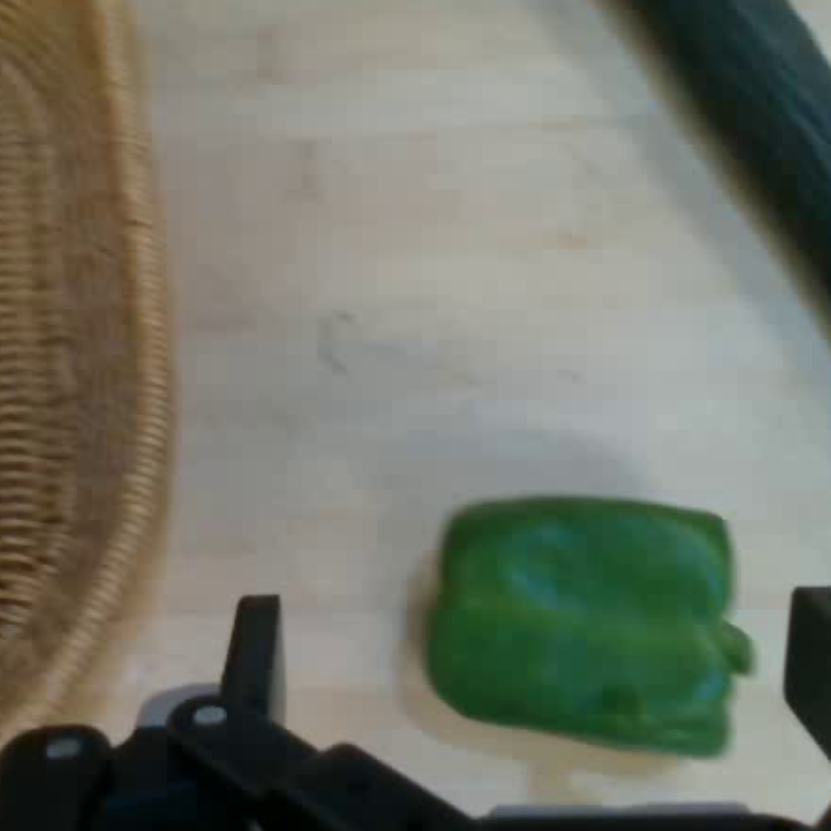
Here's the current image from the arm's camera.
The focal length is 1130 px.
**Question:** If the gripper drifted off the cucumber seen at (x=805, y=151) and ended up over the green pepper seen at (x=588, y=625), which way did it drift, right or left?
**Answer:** left

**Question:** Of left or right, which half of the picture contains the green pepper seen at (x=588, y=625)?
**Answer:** right

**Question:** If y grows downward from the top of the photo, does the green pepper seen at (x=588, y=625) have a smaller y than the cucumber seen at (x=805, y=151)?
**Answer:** no

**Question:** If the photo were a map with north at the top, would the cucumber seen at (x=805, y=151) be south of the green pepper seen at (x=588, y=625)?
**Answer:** no

